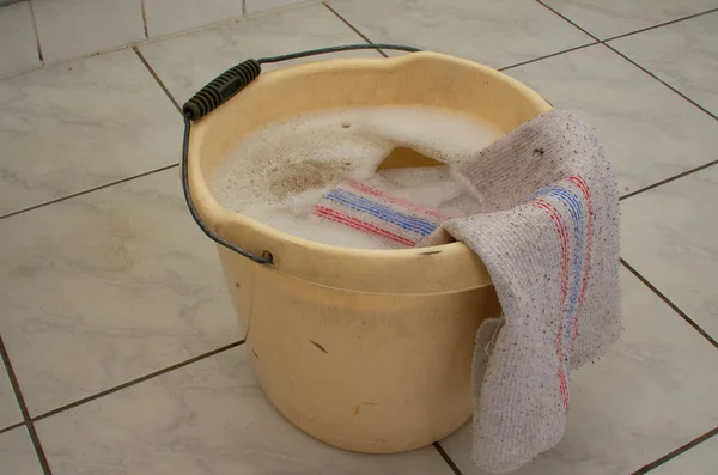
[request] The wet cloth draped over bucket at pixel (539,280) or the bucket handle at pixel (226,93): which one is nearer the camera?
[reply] That would be the wet cloth draped over bucket.
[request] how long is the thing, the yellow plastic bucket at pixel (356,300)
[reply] 12.2in end to end.
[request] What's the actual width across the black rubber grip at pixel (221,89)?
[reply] I'd estimate 0.8in.
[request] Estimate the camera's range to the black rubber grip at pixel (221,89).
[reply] 38.8in or so.
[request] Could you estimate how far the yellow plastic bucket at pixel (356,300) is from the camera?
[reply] The yellow plastic bucket at pixel (356,300) sits about 34.5in away.
